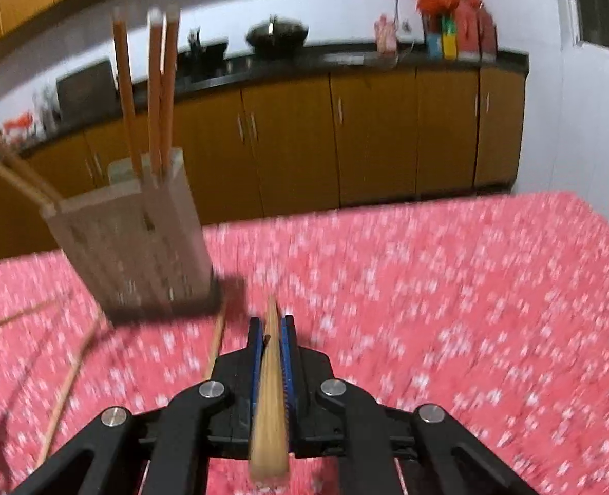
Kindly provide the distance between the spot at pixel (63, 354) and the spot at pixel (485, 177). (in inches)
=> Around 76.6 inches
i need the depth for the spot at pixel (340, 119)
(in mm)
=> Around 1325 millimeters
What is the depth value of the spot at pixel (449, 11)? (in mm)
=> Around 1327 millimeters
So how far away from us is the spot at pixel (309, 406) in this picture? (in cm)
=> Around 7.3 centimeters
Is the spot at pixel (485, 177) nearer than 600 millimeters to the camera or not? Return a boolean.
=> False
